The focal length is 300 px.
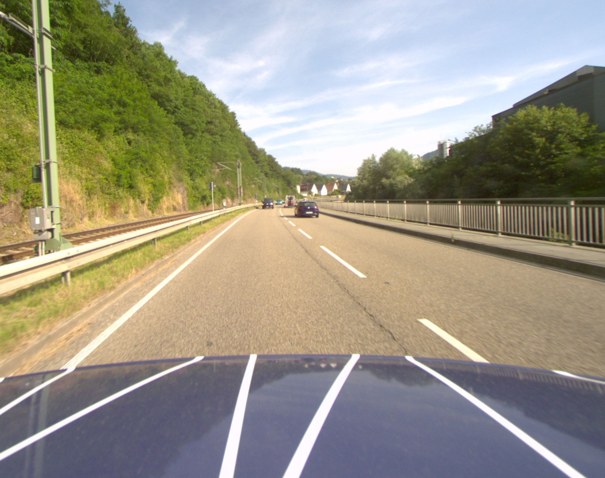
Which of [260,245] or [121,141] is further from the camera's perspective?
[121,141]

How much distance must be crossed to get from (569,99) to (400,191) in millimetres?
24758

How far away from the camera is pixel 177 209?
35.7 metres

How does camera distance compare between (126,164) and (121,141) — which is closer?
(126,164)

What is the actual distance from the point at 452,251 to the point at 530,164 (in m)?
36.3

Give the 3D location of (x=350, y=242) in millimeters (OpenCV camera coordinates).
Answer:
(1662, 100, 11947)

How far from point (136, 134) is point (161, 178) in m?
5.55

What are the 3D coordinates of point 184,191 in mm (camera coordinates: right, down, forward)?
(-16763, -6573, 40004)

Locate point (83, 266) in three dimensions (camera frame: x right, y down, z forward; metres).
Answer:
(-3.57, 0.47, 4.49)

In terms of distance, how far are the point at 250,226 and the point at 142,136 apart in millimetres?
20678

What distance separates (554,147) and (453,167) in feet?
40.4

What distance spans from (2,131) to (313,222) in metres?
18.9

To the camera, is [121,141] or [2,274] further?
[121,141]

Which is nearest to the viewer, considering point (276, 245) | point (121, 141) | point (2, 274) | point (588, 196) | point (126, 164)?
point (2, 274)

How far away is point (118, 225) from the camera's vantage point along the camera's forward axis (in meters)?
19.0

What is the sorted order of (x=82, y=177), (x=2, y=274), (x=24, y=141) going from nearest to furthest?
(x=2, y=274) → (x=24, y=141) → (x=82, y=177)

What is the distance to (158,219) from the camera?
25.4 metres

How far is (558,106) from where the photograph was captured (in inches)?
1616

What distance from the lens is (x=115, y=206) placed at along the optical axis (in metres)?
22.3

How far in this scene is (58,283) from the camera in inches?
151

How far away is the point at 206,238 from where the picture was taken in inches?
493

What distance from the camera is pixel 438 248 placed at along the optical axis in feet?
35.0

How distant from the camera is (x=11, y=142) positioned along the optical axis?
41.7ft
